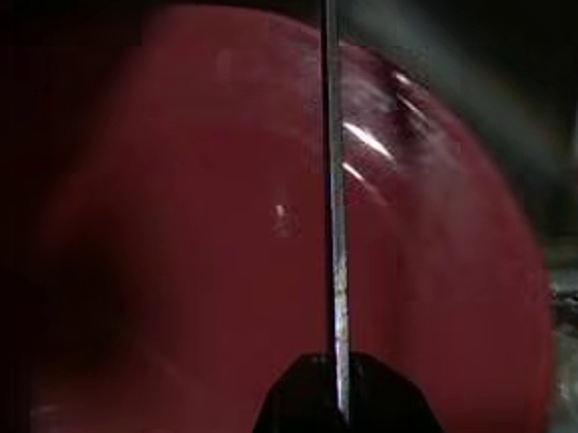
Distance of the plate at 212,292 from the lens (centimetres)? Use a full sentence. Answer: Seen from the camera, the plate at 212,292 lies at a depth of 23.0 centimeters.
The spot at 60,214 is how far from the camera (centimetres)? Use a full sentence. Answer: The spot at 60,214 has a depth from the camera of 23.7 centimeters.
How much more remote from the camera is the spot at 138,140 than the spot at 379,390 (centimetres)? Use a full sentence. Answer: Behind the spot at 379,390, at a greater camera distance, sits the spot at 138,140, by 15.6 centimeters.
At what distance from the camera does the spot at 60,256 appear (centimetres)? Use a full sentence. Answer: The distance from the camera to the spot at 60,256 is 23.2 centimeters.
